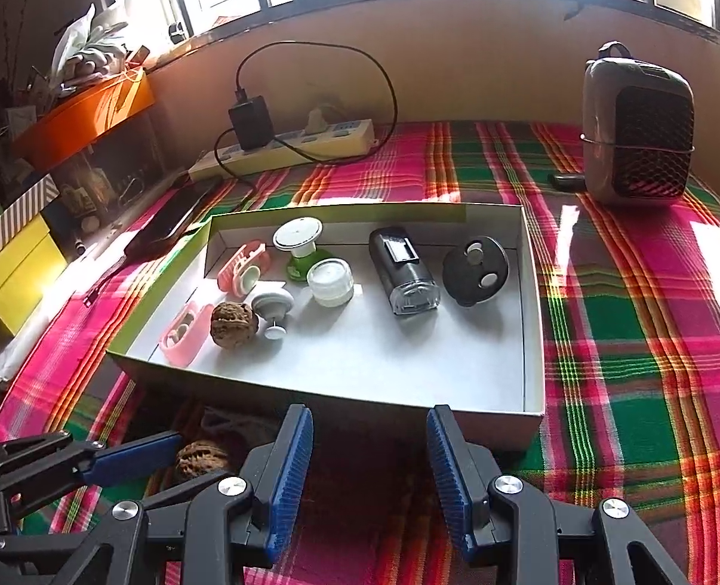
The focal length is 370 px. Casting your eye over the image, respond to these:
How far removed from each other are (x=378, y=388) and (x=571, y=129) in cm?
46.2

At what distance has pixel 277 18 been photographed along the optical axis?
0.416 meters

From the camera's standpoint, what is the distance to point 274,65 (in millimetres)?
466

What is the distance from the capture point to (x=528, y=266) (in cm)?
18.6

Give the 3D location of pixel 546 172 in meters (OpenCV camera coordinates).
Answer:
(0.187, -0.126, 0.325)

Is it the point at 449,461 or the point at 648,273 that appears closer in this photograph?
the point at 449,461

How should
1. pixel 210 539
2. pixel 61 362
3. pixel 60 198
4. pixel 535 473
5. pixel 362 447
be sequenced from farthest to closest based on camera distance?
pixel 60 198
pixel 61 362
pixel 362 447
pixel 535 473
pixel 210 539

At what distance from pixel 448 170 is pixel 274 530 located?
353 mm

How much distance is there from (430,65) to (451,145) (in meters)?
0.142

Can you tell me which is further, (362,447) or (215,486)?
(362,447)

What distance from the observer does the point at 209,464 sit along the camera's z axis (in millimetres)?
140

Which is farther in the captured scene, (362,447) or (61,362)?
(61,362)

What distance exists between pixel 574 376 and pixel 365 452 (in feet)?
0.365

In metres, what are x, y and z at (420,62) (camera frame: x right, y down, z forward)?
(0.081, -0.318, 0.431)

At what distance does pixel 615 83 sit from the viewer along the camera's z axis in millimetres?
194

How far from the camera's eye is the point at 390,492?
0.139m

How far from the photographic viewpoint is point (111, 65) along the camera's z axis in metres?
0.368

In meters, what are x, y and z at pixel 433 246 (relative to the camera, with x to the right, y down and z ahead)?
(0.051, -0.033, 0.251)

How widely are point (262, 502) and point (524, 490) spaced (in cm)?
6.0

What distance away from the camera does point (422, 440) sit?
0.151 meters

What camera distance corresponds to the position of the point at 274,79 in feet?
1.576

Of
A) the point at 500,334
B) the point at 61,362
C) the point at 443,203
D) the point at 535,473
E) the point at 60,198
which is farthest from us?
the point at 60,198

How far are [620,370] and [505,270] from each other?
8.5 centimetres
